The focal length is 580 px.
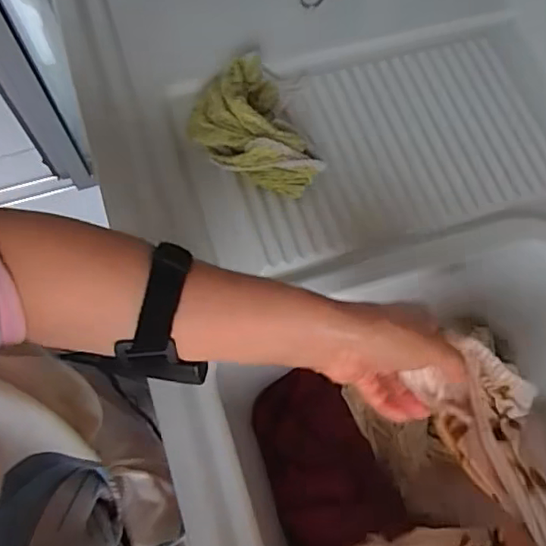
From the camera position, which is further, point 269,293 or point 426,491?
point 426,491

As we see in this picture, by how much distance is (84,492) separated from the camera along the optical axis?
348 millimetres

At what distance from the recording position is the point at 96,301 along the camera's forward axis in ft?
1.07

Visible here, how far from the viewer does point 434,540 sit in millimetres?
448

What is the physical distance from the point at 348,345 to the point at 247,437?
32.1 centimetres

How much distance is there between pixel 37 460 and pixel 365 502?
1.147ft

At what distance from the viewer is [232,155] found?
0.53 m

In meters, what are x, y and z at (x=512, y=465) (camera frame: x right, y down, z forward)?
(0.150, 0.120, 0.363)

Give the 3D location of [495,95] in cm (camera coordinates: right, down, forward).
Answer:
(24.1, -19.2, 62.7)

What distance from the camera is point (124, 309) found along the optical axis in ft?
1.08

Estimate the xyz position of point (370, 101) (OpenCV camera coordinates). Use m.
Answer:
(0.102, -0.179, 0.609)

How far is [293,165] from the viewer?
0.52 m

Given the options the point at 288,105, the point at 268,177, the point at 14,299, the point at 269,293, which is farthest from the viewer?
the point at 288,105

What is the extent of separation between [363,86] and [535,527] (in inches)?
17.55

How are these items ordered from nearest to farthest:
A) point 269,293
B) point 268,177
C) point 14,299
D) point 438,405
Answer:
point 14,299 < point 269,293 < point 438,405 < point 268,177

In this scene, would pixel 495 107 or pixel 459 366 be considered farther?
pixel 495 107

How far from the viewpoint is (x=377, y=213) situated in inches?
22.24

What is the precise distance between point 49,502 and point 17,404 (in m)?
0.07

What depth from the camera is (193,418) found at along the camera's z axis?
0.43 m

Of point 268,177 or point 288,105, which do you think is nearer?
point 268,177

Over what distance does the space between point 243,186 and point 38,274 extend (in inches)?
10.94

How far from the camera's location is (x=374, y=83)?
0.62 metres

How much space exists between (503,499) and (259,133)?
1.148ft
